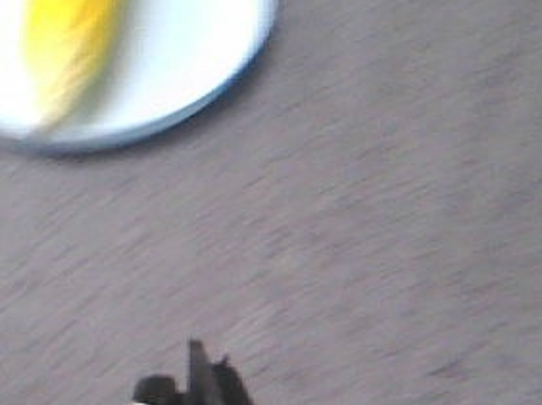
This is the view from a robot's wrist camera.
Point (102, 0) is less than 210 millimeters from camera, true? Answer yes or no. No.
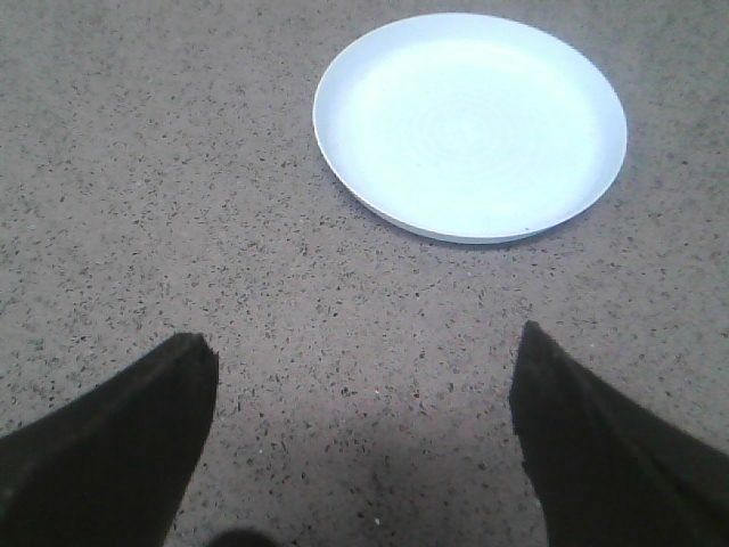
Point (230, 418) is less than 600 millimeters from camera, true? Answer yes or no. Yes.
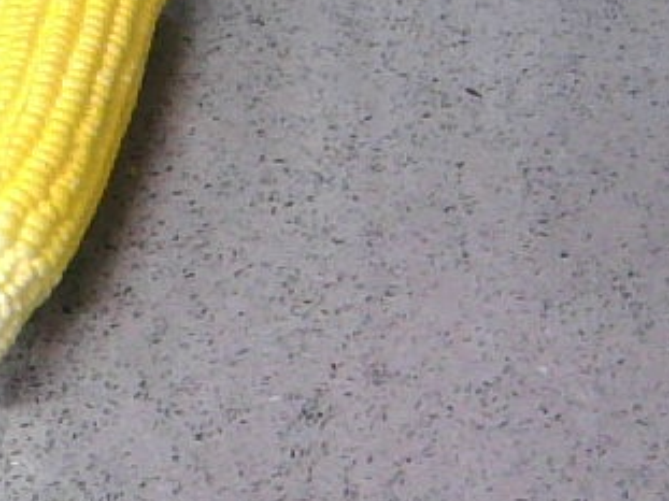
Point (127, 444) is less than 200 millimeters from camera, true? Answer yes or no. No.
